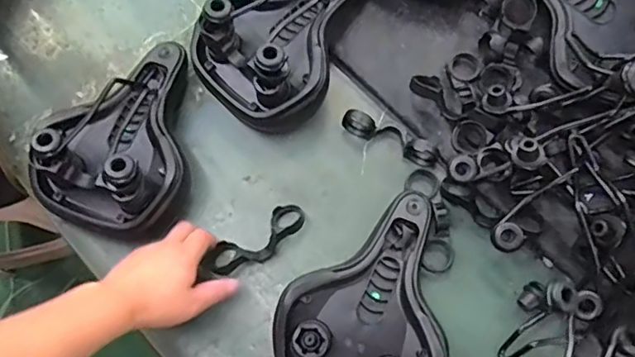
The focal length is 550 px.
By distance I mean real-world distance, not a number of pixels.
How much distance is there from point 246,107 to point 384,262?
254mm

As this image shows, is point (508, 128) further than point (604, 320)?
Yes

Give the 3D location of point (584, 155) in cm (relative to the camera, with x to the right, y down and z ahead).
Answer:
(29.6, -2.5, 60.7)

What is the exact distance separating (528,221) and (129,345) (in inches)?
45.65

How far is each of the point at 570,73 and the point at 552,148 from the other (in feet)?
0.29

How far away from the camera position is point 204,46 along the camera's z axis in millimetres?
687

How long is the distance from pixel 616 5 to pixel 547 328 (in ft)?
1.24

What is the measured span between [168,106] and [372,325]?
14.82 inches

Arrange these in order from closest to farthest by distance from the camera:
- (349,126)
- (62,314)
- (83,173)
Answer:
(62,314) → (83,173) → (349,126)

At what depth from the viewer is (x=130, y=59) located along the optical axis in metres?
0.75

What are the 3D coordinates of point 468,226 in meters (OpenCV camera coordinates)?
(0.184, 0.058, 0.669)

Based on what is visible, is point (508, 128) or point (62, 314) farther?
point (508, 128)

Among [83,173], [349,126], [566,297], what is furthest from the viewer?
[349,126]

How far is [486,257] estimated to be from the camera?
654 millimetres

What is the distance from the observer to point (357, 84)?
0.73 meters

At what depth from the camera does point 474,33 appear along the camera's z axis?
0.72m

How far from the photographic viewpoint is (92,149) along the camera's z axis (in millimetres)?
680

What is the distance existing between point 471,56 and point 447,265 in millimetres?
269

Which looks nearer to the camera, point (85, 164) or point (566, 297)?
point (566, 297)

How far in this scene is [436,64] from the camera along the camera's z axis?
27.97 inches

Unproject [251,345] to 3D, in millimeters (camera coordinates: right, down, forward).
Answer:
(-79, 201, 658)

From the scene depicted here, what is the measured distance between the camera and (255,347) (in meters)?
0.66

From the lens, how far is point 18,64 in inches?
30.24
